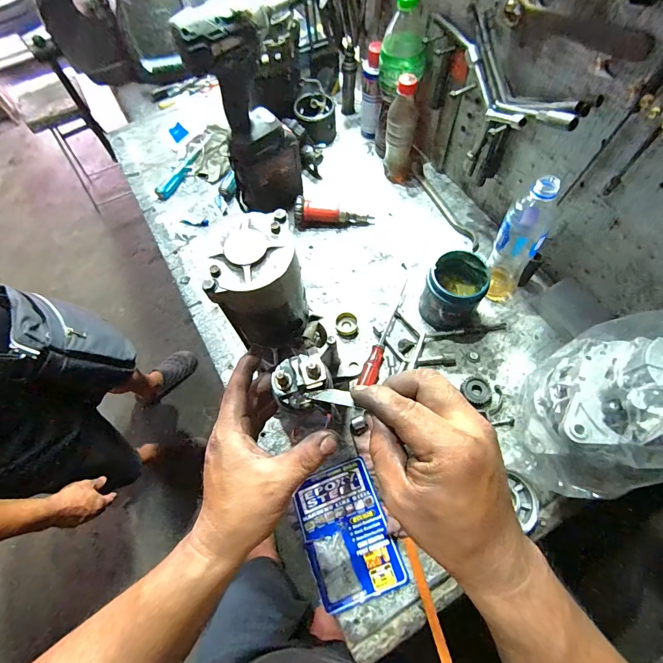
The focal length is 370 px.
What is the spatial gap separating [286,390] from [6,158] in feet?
8.966

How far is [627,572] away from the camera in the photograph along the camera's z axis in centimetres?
126.1

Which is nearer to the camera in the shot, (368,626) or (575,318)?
(368,626)

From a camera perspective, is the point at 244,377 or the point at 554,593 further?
the point at 244,377

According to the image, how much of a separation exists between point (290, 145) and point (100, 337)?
51.7 centimetres

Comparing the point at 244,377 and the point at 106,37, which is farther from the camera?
the point at 106,37

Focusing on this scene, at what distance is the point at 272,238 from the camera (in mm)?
310

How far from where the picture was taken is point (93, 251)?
183.0cm

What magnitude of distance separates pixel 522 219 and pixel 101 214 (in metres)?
2.083

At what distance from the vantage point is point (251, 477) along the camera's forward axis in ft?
0.952

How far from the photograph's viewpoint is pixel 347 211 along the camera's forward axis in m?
0.703

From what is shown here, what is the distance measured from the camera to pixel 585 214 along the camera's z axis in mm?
532

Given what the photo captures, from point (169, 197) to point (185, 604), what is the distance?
74.0cm

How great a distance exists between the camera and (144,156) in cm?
83.9

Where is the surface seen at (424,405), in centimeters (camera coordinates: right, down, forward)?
(6.5, 5.1, 25.3)

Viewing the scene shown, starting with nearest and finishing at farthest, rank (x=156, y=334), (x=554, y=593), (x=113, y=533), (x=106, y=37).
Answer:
1. (x=554, y=593)
2. (x=106, y=37)
3. (x=113, y=533)
4. (x=156, y=334)

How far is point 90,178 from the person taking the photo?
2.017m

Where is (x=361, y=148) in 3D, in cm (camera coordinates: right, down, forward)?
(6.6, -40.8, 81.6)

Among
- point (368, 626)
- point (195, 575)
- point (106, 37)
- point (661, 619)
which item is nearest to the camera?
point (195, 575)

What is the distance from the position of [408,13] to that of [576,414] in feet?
2.057

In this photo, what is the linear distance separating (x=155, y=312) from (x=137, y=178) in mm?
1015

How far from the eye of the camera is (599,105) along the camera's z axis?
441 millimetres

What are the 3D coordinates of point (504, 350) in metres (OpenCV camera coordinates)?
(0.284, 0.031, 0.600)
